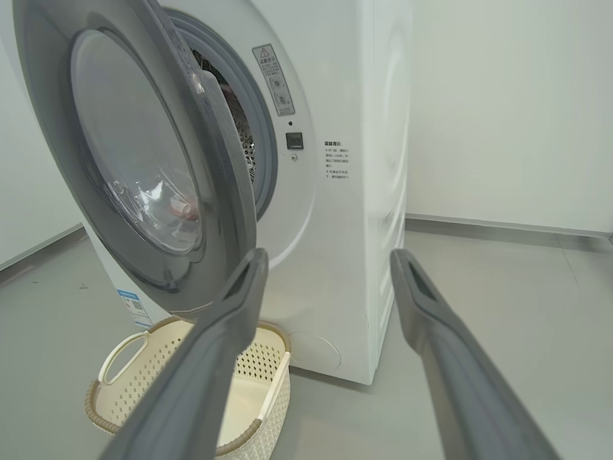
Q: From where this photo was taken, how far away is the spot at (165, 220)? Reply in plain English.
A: Around 16.2 inches.
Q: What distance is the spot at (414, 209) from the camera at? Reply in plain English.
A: Estimated at 35.1 inches.
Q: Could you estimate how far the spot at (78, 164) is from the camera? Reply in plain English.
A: 15.5 inches or so.
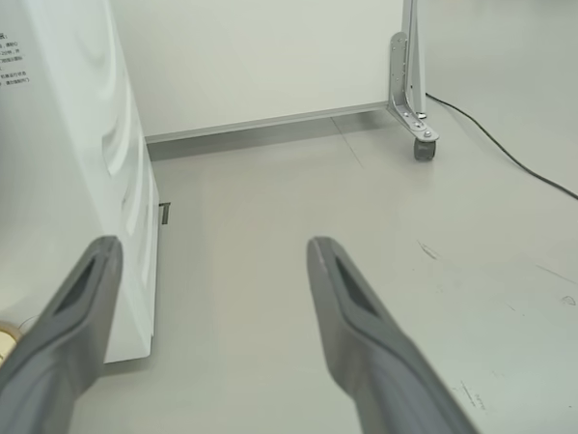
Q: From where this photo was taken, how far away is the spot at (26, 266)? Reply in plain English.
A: Around 17.2 inches.
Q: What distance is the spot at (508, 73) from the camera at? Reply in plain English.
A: Estimated at 47.8 inches.
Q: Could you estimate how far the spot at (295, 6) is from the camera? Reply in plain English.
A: 34.8 inches or so.
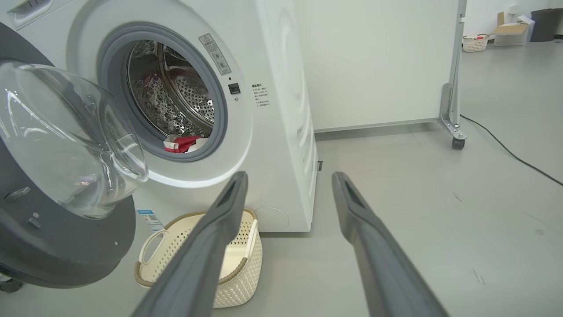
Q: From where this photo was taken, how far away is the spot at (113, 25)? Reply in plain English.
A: Around 14.9 inches.
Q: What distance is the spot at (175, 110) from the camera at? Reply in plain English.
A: Estimated at 26.2 inches.
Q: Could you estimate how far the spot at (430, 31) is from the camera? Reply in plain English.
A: 28.3 inches or so.
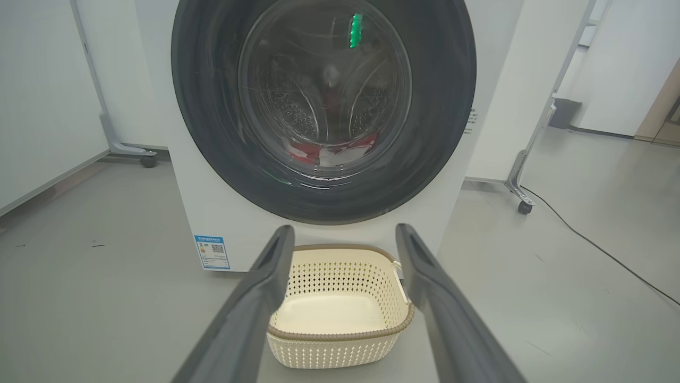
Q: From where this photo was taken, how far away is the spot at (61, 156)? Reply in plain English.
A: Around 25.9 inches.
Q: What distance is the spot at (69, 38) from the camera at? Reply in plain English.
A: Estimated at 23.6 inches.
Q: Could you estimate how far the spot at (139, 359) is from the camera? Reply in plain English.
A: 15.6 inches or so.
